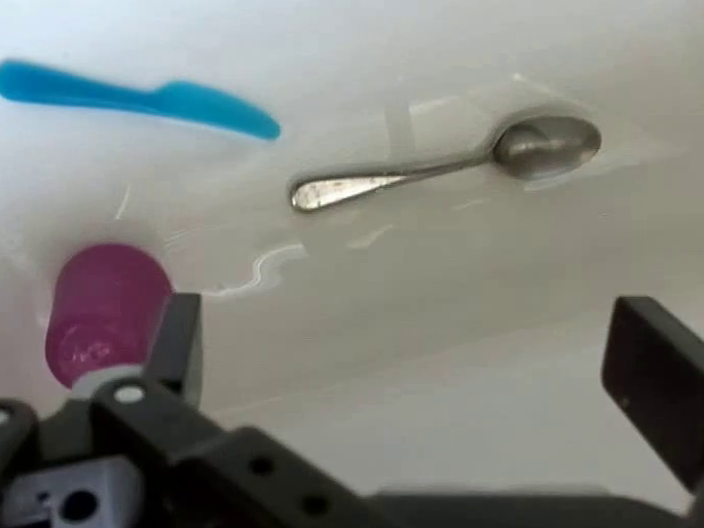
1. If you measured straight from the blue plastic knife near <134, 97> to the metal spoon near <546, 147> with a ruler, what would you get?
roughly 267mm
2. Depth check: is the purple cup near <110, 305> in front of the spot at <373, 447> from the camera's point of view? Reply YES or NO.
YES
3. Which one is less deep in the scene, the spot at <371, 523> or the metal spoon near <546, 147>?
the spot at <371, 523>
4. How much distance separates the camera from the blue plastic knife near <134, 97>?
roughly 447mm
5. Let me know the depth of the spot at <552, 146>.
roughly 509mm
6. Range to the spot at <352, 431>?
roughly 512mm
